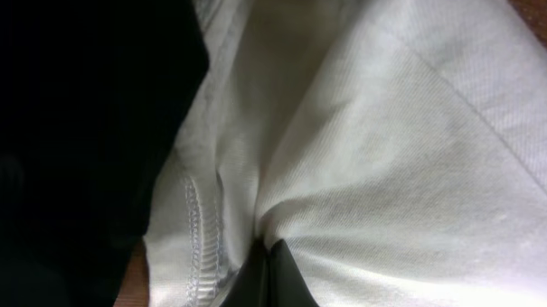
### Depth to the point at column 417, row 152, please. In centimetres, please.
9.9

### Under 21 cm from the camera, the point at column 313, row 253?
Yes

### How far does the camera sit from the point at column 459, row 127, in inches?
3.8

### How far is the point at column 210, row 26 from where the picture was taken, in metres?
0.078

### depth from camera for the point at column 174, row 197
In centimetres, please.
9.3

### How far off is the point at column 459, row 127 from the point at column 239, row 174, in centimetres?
7.5

